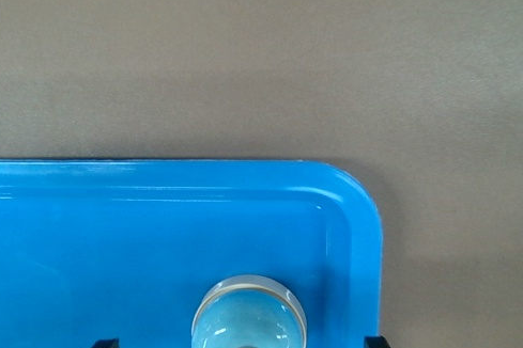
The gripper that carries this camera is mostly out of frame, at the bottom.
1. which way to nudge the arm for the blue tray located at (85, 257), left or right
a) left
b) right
a)
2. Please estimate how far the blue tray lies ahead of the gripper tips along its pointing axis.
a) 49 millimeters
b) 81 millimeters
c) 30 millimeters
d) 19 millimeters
b)
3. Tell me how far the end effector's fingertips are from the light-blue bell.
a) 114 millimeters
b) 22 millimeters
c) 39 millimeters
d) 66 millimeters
c)
